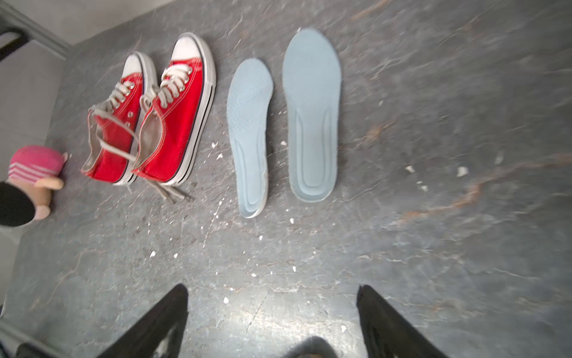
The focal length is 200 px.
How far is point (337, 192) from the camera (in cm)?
25.9
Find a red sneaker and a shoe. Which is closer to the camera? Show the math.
Red sneaker: pixel (179, 106), depth ≈ 31.9 cm
Shoe: pixel (116, 116), depth ≈ 37.9 cm
Depths: 31.9 < 37.9
Closer: red sneaker
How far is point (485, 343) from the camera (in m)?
0.188
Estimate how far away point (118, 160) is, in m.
0.362
